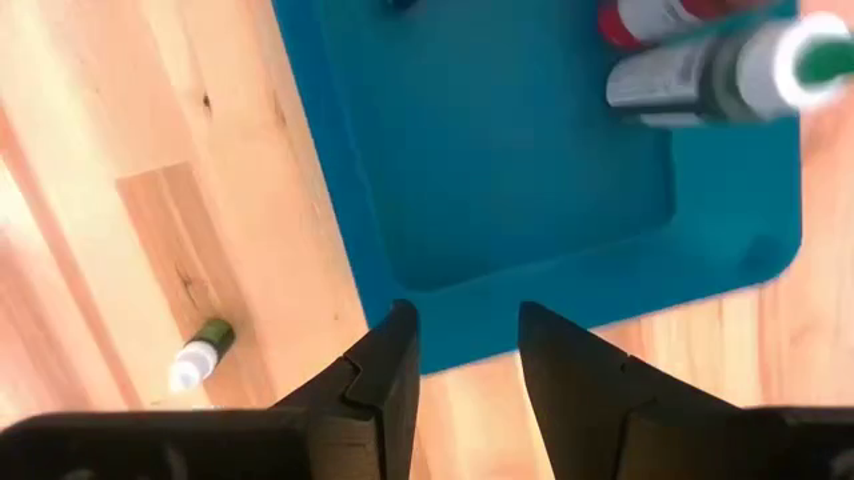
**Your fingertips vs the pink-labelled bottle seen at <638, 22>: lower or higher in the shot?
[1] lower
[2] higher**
1

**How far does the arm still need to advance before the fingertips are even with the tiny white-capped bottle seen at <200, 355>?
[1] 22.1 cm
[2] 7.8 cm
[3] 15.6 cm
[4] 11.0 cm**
2

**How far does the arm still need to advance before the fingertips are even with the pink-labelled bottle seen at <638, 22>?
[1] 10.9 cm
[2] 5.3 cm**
1

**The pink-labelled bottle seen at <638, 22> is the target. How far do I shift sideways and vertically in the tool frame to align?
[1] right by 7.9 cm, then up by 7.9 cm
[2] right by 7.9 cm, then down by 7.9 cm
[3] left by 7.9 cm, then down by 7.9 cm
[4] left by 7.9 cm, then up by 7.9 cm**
1

